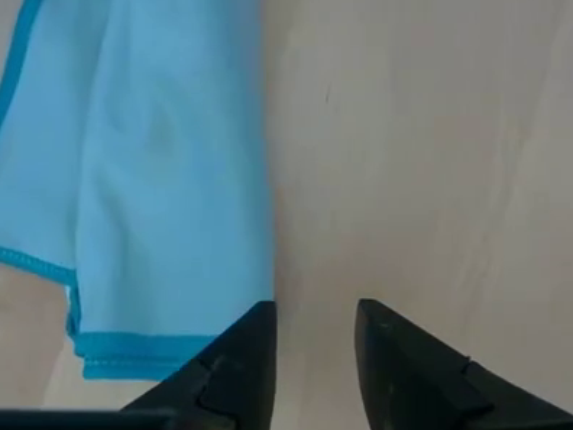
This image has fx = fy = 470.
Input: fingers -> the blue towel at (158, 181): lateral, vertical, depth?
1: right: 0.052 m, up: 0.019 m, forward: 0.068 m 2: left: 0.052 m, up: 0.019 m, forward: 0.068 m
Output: 2
